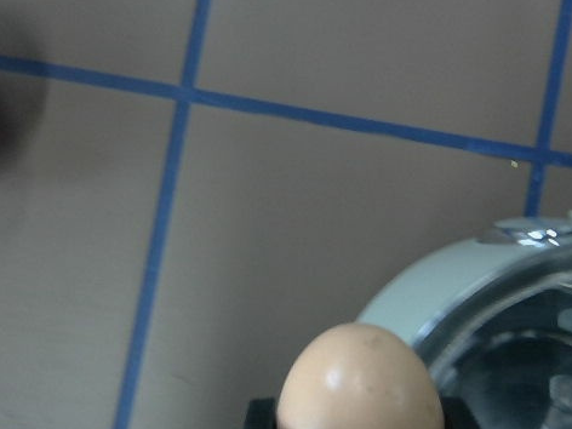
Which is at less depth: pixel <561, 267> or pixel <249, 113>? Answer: Pixel <561, 267>.
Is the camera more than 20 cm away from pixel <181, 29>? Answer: Yes.
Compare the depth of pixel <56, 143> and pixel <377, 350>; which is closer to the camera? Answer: Pixel <377, 350>.
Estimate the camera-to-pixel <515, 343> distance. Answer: 32.2 cm.
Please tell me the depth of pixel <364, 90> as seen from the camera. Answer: 38.1 cm.
